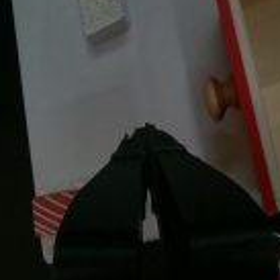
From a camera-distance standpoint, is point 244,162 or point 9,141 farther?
point 9,141

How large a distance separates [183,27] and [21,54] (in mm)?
168

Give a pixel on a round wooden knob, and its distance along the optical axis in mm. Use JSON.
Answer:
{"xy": [219, 99], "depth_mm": 221}

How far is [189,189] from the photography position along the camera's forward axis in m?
0.092

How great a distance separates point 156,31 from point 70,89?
0.301 feet

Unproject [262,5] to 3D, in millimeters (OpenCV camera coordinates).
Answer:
(97, -80, 250)

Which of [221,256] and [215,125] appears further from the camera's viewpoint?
[215,125]

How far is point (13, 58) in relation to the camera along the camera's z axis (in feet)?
1.075

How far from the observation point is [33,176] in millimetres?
312

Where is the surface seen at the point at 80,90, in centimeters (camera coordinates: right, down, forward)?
(-5.6, -3.5, 30.2)

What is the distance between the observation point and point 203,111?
26.8 cm

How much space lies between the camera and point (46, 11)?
1.045 feet

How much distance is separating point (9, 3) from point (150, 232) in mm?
233

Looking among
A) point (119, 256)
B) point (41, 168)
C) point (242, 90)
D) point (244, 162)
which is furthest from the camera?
point (41, 168)

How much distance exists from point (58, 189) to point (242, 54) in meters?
0.184

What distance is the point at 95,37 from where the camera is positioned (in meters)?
0.292

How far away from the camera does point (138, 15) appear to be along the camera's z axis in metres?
0.289

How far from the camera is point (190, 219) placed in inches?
3.17
